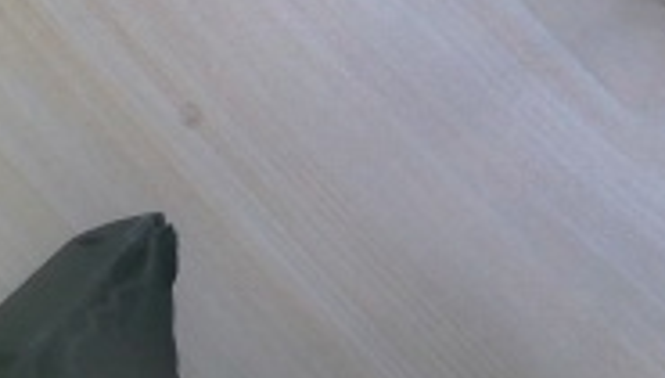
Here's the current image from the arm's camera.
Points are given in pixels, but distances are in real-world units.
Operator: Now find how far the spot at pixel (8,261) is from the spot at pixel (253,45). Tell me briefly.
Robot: Just about 86mm.
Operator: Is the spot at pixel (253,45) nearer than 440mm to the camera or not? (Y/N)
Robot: Y
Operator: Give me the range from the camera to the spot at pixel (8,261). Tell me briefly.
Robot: 210mm.
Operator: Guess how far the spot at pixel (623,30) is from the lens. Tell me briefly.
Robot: Its depth is about 194mm.
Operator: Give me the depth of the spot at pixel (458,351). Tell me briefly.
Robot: 192mm, roughly.
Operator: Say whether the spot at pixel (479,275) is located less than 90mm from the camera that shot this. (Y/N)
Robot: N
